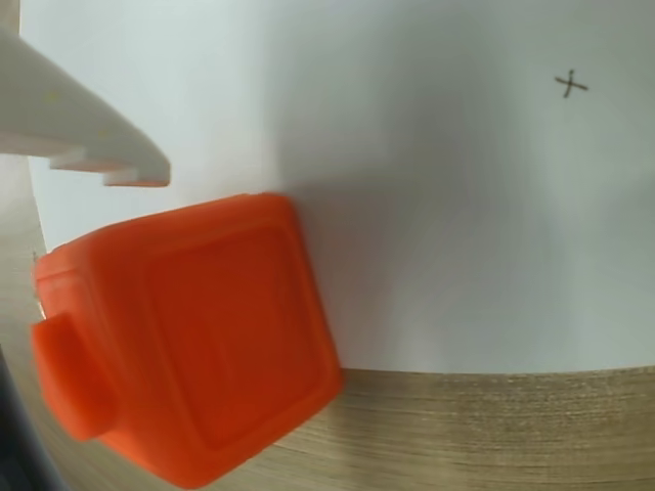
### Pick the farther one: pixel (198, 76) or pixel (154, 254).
pixel (198, 76)

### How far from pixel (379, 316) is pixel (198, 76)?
4.0 in

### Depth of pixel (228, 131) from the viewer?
6.0 in

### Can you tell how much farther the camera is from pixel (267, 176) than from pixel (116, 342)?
2.0 in

